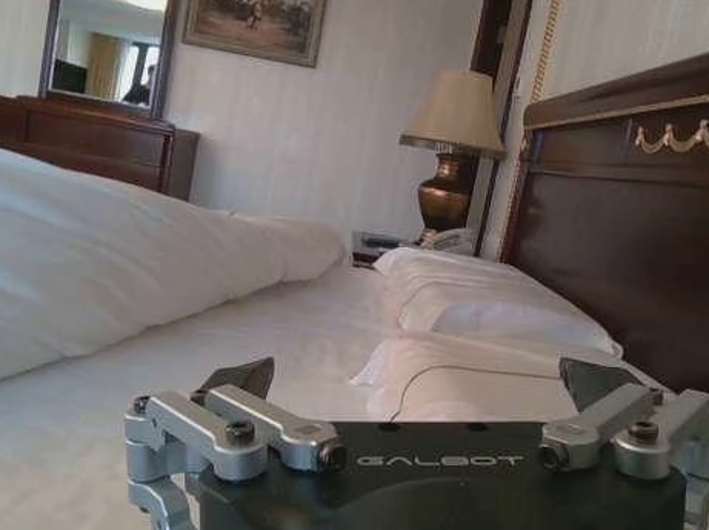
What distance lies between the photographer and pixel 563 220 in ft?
5.061

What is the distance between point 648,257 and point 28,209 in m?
1.010

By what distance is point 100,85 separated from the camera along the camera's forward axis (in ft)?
11.698

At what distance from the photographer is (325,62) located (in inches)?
140.71

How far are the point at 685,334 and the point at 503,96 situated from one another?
1816 mm

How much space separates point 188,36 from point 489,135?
214.3 cm

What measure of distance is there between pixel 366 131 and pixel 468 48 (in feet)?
2.613

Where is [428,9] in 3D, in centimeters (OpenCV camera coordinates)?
(44.4, -153.7, 351.7)

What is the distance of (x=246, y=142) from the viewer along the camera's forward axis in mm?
3656

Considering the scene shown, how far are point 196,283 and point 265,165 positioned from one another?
2758 mm

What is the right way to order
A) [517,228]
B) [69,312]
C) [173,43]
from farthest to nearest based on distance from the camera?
[173,43] > [517,228] > [69,312]

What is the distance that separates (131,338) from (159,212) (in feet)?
0.651

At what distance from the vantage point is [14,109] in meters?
3.155

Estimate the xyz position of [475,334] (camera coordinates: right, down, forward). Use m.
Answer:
(0.227, 0.128, 1.119)

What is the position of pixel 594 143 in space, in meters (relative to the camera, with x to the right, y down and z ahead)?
(0.580, -0.294, 1.410)

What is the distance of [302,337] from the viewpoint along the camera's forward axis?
1096 millimetres

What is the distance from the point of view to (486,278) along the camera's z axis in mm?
1431

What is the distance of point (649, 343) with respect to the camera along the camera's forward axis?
3.452 feet

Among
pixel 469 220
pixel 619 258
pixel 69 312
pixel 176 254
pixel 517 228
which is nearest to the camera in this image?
pixel 69 312

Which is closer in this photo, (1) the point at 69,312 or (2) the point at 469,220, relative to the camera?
(1) the point at 69,312

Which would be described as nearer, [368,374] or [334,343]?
[368,374]

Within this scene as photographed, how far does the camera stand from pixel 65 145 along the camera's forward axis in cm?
318.9
